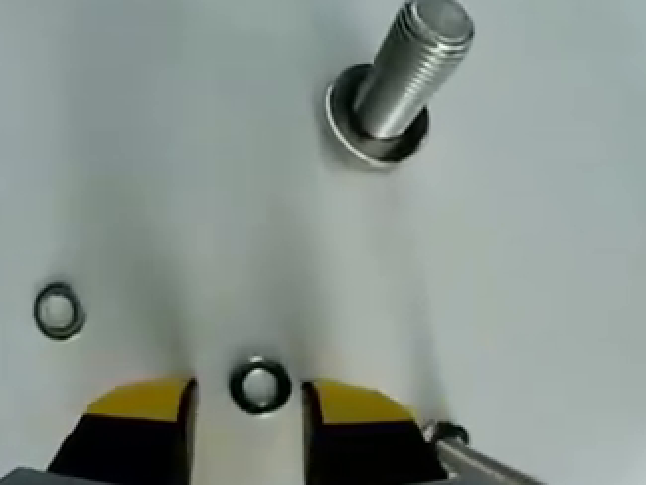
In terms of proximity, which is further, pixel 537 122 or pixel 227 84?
pixel 537 122

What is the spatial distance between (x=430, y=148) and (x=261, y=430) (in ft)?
0.372

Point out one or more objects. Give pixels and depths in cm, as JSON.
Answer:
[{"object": "washer", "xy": [261, 384], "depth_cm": 12.6}, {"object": "desk", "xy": [78, 14], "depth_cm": 13.4}, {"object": "big upright bolt", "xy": [406, 74], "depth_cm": 9.7}]

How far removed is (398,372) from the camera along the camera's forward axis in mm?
135

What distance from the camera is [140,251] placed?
125 millimetres

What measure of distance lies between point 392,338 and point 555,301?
7.4 centimetres

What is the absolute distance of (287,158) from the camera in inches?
5.51

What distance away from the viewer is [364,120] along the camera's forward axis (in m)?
0.124

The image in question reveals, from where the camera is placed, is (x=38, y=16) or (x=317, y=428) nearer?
(x=317, y=428)

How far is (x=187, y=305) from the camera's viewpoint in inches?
4.95

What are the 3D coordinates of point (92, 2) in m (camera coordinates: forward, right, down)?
(0.136, -0.093, -0.101)

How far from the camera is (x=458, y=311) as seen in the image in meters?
0.143

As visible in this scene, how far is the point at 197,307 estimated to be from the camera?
12.6cm

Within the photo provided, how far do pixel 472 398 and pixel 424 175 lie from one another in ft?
0.268

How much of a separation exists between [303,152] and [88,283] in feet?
0.277

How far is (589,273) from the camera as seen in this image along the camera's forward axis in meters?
0.158

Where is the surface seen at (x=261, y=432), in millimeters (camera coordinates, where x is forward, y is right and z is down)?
(124, -17, 61)
